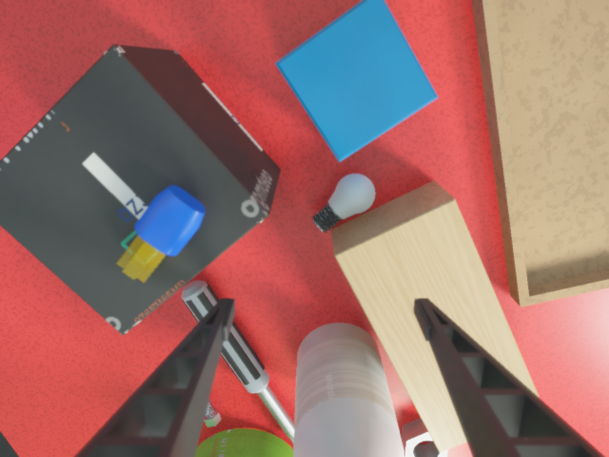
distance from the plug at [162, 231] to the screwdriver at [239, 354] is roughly 12.6 cm
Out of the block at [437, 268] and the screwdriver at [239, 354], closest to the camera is the block.
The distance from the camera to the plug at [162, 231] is 16.0 cm.
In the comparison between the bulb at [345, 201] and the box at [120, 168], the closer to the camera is the box.
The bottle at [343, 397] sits 21.4 cm from the camera.
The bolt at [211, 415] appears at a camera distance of 28.9 cm.
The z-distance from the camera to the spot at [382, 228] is 22.2 cm.
